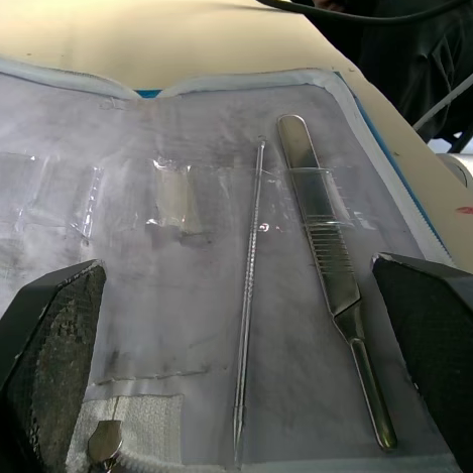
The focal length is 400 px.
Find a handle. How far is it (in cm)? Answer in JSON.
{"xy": [386, 438], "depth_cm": 7.3}
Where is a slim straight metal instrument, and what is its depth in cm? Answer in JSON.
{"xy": [341, 291], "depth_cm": 9.6}
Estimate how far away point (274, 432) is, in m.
0.074
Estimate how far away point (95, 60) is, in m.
0.226
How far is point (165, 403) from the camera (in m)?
0.078
